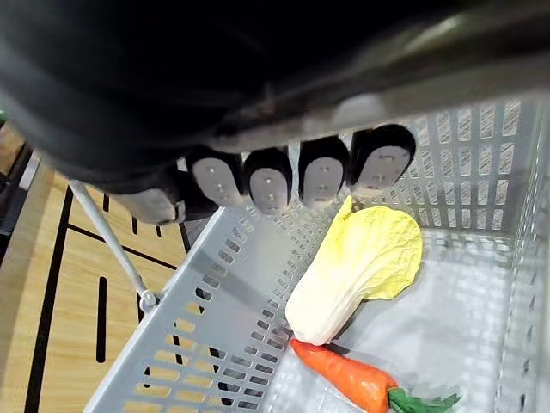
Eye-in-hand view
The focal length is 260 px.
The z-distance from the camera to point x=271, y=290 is 0.295 m.
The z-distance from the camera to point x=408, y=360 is 0.254 m.
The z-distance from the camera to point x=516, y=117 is 0.178 m.
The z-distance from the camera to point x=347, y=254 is 0.292 m.
